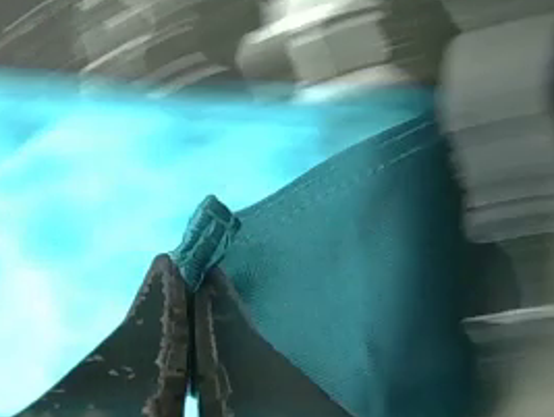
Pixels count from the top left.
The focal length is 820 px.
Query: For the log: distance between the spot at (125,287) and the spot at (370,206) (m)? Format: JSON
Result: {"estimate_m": 0.102}
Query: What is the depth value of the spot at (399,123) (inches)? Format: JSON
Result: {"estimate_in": 7.8}
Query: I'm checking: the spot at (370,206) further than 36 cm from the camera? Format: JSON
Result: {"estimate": false}
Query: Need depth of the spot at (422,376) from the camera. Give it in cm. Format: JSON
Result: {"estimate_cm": 19.8}
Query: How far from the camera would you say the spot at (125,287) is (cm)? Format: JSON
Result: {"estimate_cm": 25.7}
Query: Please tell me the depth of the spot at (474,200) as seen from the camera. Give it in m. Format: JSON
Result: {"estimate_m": 0.194}
